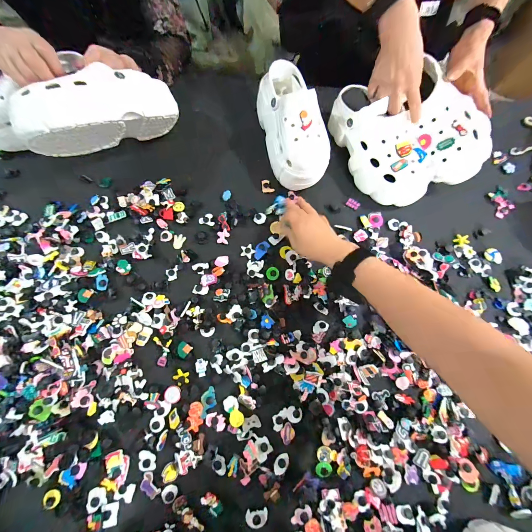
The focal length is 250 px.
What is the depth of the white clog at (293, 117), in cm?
49.7
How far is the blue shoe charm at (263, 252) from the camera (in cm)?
47.0
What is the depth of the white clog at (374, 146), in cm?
49.7
